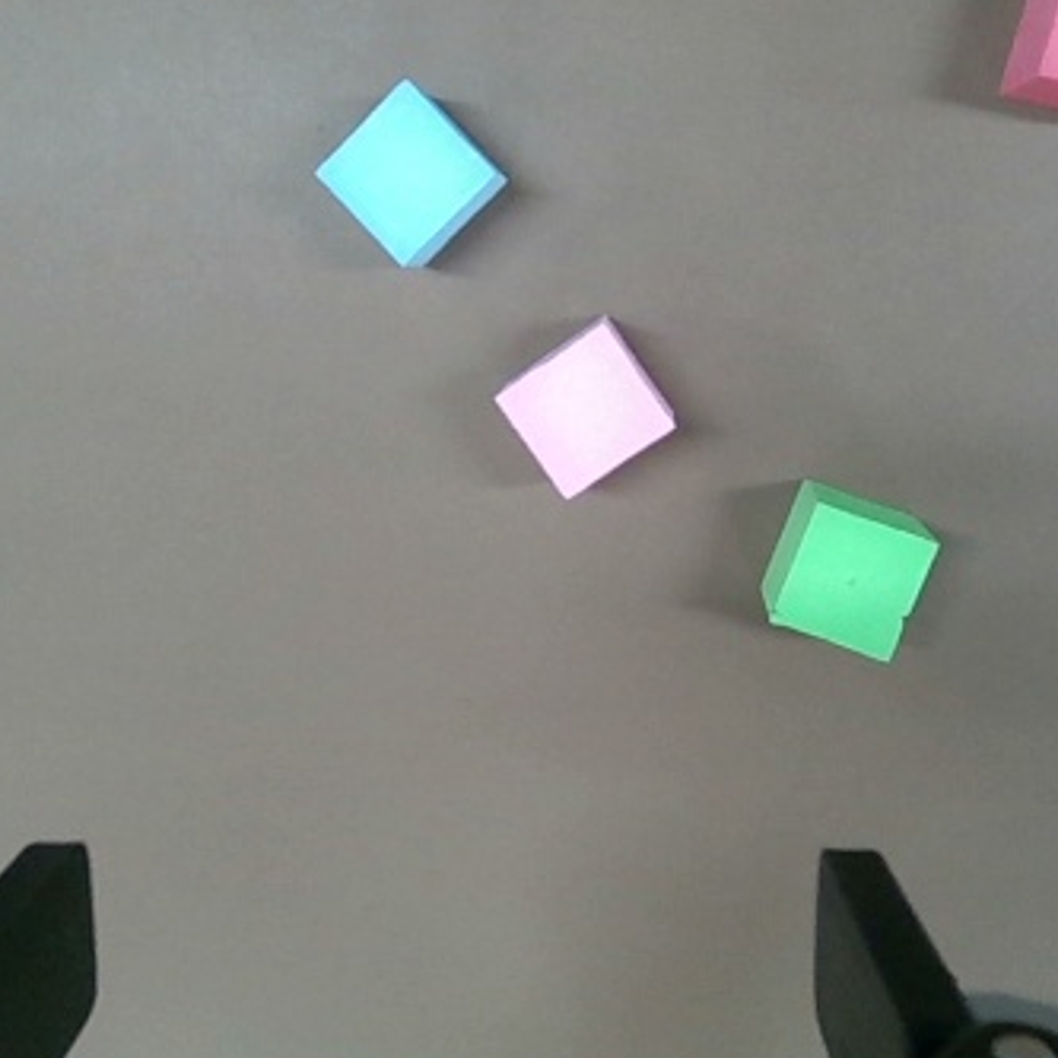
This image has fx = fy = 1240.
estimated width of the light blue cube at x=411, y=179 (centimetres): 6.4
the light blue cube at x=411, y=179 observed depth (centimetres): 56.1
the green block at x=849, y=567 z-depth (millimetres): 572
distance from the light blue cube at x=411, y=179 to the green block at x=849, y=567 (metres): 0.270
